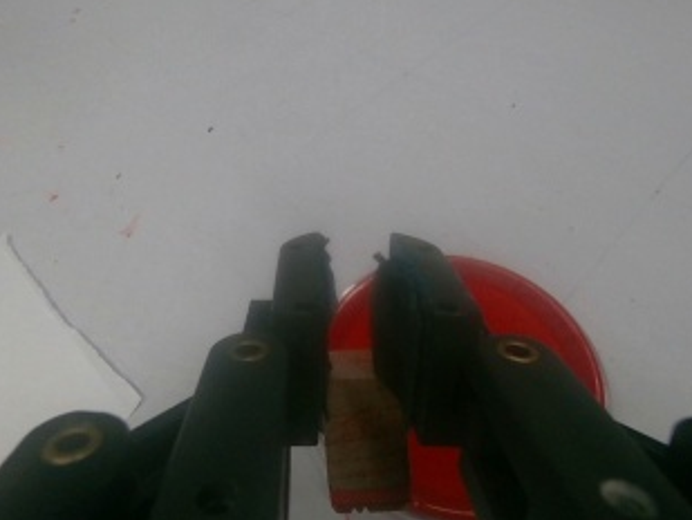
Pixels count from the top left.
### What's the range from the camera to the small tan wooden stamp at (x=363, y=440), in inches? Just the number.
3.5

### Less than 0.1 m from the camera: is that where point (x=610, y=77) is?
no

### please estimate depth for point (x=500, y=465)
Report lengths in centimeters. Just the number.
6.4

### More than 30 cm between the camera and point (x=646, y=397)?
no

